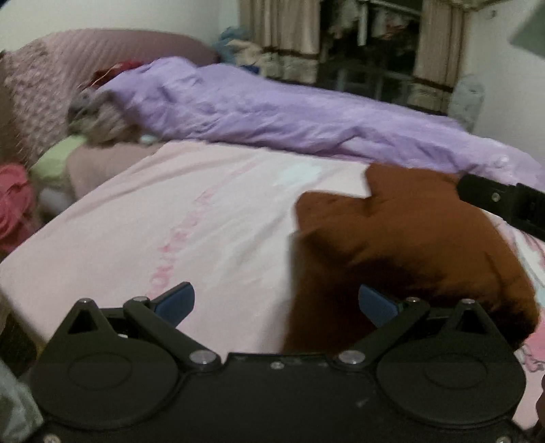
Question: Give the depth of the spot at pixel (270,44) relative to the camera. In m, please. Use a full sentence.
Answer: The distance between the lens and the spot at pixel (270,44) is 2.01 meters.

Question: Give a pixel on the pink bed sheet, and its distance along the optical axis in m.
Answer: (177,218), 0.38 meters

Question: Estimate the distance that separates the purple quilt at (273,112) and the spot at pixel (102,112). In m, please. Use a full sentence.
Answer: The real-world distance between the purple quilt at (273,112) and the spot at pixel (102,112) is approximately 0.57 meters.

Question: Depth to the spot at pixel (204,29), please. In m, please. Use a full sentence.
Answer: From the viewpoint of this photo, the spot at pixel (204,29) is 1.89 meters away.

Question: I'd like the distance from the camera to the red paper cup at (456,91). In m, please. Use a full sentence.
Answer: I can't answer that: there isn't a red paper cup in the photo.

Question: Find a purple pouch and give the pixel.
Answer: This photo doesn't show any purple pouch.

